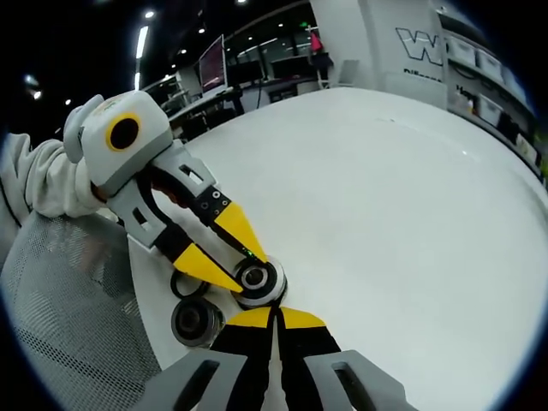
Figure out the depth difference between the surface at (x=196, y=80) and the closer surface at (x=304, y=139)
3359 mm
I want to know how far the surface at (x=270, y=61) is from the camera.
2593 mm
I'm trying to figure out how much farther back the surface at (x=281, y=140) is than the surface at (x=378, y=242). Any idea?
186 mm
Give the 3D distance separating the surface at (x=270, y=61) and the surface at (x=281, y=140).
3706 mm
More than 120 mm between the camera and the surface at (x=349, y=232)?
yes
I'd like to know the distance between the surface at (x=304, y=139) and the surface at (x=349, y=232).
224 mm
I want to know how far the surface at (x=168, y=275) is from the camera.
161 mm
